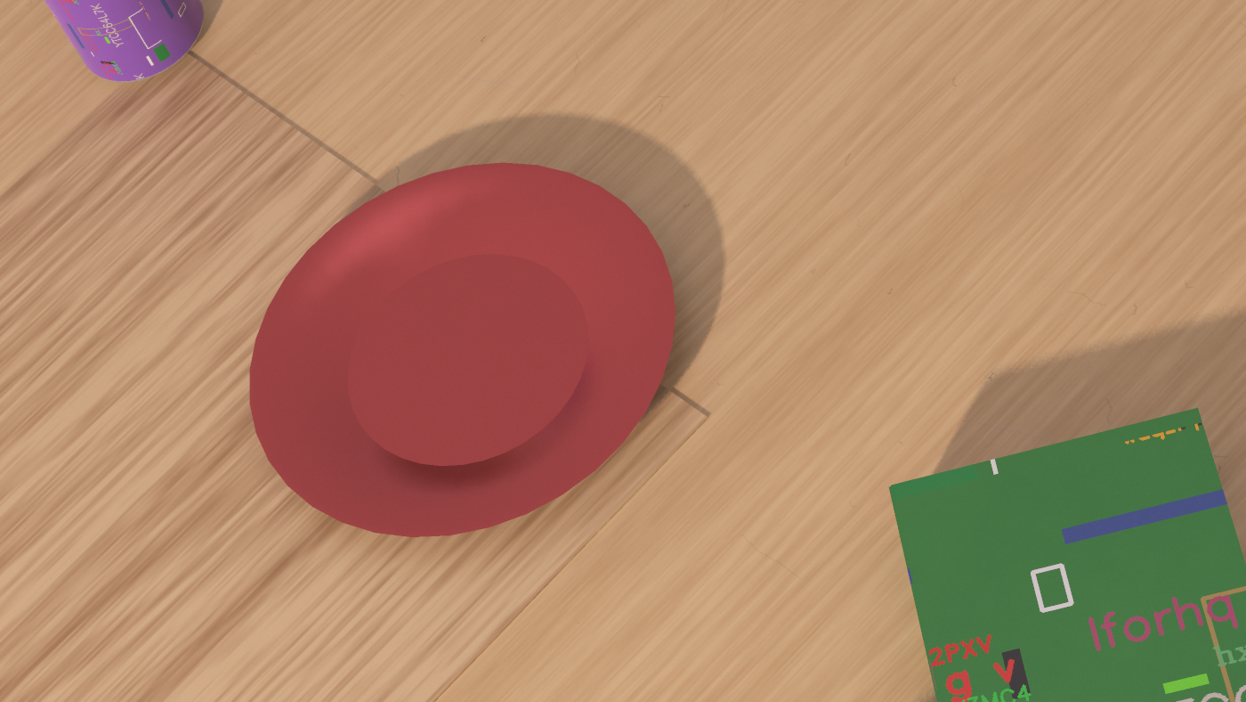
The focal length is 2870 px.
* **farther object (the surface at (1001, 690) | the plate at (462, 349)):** The plate at (462, 349)
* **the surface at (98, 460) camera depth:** 130 cm
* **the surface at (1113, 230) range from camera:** 123 cm
